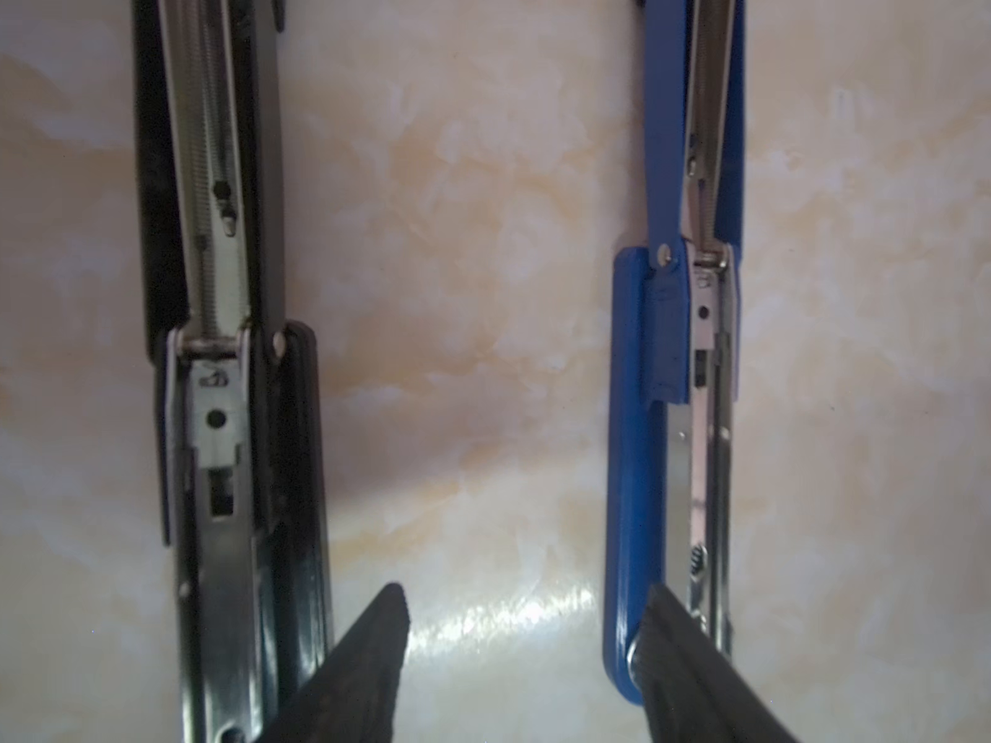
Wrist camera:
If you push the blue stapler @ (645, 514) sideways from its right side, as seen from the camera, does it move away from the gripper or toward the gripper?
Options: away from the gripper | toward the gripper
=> toward the gripper
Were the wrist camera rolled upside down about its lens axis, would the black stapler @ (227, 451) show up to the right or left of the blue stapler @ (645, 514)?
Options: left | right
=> right
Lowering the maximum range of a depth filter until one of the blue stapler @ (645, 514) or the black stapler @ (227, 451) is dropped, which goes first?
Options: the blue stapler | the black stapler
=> the blue stapler
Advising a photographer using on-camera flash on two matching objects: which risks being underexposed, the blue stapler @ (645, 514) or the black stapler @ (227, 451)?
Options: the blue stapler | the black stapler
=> the blue stapler
